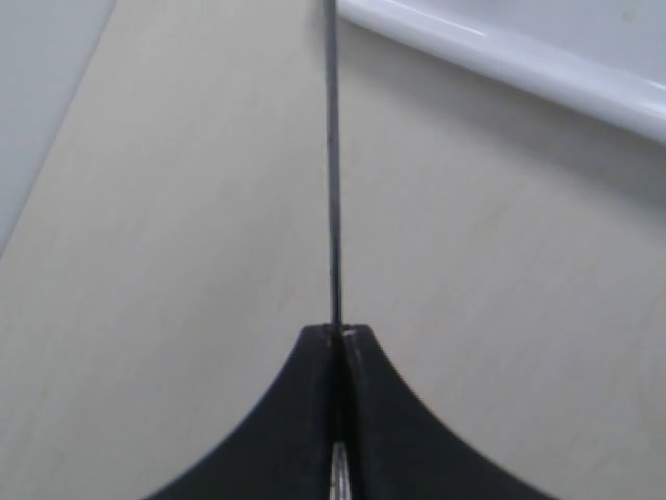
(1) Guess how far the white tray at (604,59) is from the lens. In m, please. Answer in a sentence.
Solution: Measured from the camera, the white tray at (604,59) is 0.164 metres away.
